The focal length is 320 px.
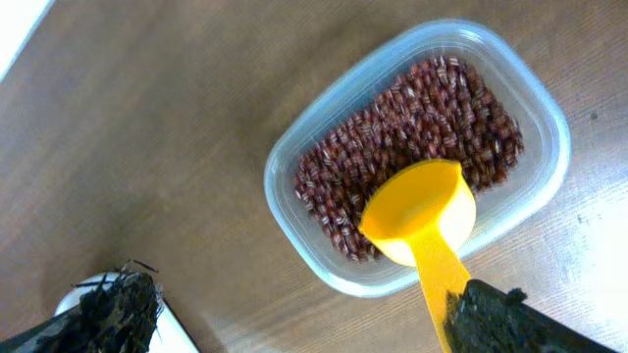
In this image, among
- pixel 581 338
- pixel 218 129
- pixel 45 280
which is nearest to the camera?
pixel 581 338

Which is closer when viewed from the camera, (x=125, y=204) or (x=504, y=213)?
(x=504, y=213)

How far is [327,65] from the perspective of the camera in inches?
10.11

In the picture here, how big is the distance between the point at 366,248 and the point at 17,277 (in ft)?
1.536

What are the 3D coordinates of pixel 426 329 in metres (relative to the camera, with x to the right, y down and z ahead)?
(0.094, 0.126, 0.260)

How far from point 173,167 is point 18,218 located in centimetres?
25.1

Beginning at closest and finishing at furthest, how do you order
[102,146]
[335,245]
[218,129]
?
[335,245] < [218,129] < [102,146]

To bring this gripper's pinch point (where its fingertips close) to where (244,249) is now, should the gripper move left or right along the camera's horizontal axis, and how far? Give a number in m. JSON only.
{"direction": "left", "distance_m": 0.063}

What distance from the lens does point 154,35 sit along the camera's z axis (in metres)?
0.302

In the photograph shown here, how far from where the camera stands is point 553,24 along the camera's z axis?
20.9 centimetres

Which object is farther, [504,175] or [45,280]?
[45,280]

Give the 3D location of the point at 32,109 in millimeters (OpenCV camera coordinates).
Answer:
(-320, -77, 363)

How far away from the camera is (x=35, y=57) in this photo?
1.152 ft

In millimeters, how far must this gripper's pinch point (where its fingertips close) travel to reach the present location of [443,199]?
101

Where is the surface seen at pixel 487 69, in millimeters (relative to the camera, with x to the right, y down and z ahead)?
(96, -58, 172)

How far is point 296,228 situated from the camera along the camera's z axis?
20.6cm

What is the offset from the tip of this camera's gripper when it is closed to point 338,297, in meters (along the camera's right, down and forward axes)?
(0.024, 0.072, 0.184)

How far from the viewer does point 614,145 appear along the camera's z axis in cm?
20.8

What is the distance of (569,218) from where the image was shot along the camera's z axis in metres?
0.220

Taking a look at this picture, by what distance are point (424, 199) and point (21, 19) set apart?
1.421 ft

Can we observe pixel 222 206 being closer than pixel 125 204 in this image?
Yes

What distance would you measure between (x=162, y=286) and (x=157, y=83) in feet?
0.690

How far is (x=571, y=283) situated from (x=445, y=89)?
6.65 inches

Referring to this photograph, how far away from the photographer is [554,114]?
15.5 cm

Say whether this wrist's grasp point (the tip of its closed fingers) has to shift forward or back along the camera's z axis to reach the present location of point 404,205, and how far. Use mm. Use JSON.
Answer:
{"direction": "forward", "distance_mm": 85}

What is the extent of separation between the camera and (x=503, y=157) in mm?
189

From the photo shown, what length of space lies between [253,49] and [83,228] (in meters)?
0.285
